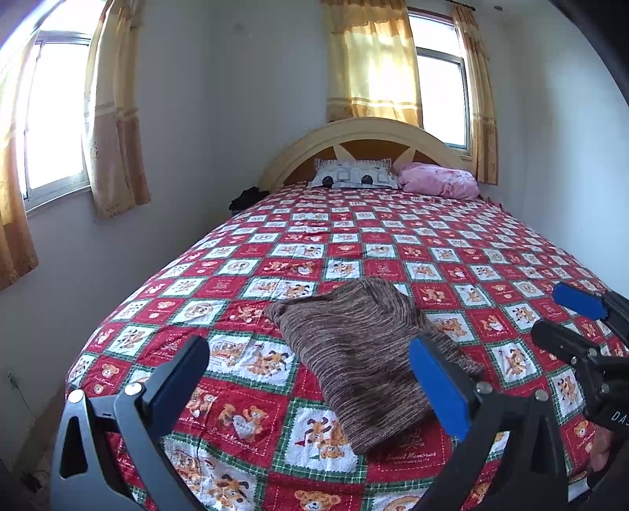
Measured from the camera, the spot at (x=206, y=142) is 174.7 cm away.
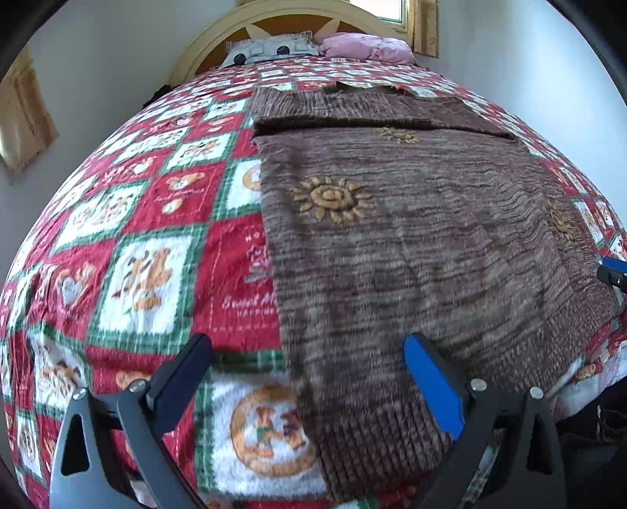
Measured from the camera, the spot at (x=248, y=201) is 17.5 cm away.
